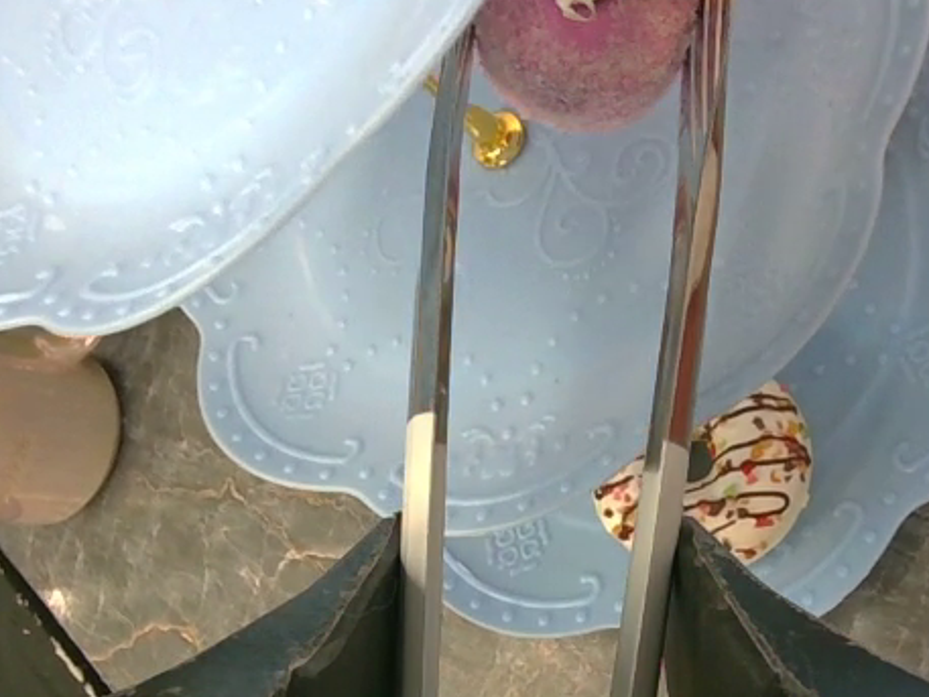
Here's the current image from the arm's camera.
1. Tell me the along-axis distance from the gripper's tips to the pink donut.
2.0 inches
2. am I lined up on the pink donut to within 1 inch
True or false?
false
